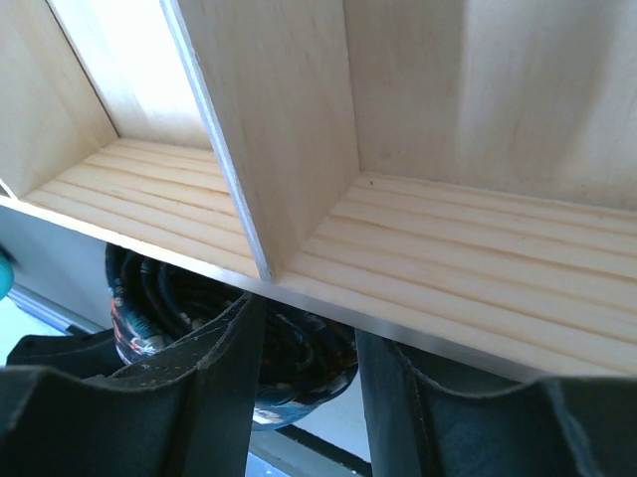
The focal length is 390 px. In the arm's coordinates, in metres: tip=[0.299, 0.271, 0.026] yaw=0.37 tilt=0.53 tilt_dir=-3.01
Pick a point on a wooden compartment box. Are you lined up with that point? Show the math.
Wooden compartment box: pixel (428, 164)
Spot straight below the gripper: (323, 274)
Gap right in the picture ≈ 0.031 m
Gap up in the picture ≈ 0.063 m
Picture right, in the arm's axes = (cos(yaw), sin(yaw)) = (cos(0.37), sin(0.37)) = (0.932, 0.362)
Picture up, in the arm's axes = (-sin(yaw), cos(yaw)) = (-0.362, 0.932)
Move = gap right · picture right + gap up · picture up = 0.031 · (0.932, 0.362) + 0.063 · (-0.362, 0.932) = (0.006, 0.070) m
Goal = tip + move = (0.299, 0.271) + (0.006, 0.070) = (0.305, 0.341) m
Length of the move = √(0.006² + 0.070²) = 0.070 m
Lined up (within 0.02 m)? 0.070 ≥ 0.02, so no
